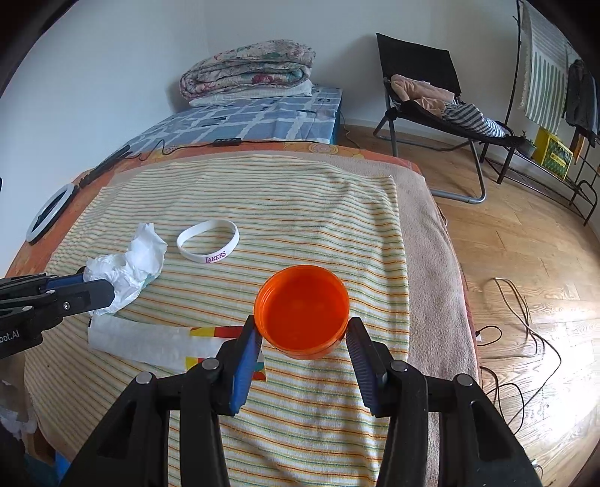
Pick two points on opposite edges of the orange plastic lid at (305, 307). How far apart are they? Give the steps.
True span ≈ 4.3 cm
Opposite edges: (277, 348), (330, 272)
Span in the image = √((330 - 277)² + (348 - 272)²) = 93 px
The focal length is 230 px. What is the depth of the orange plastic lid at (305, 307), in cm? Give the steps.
Distance from the camera = focal length × true span / span in the image = 230 × 4.3 / 93 = 10.6 cm
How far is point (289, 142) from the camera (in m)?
0.448
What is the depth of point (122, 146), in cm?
74.2
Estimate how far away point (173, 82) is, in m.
0.892
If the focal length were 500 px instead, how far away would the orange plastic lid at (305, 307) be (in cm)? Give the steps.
Distance from the camera = focal length × true span / span in the image = 500 × 4.3 / 93 = 23.1 cm
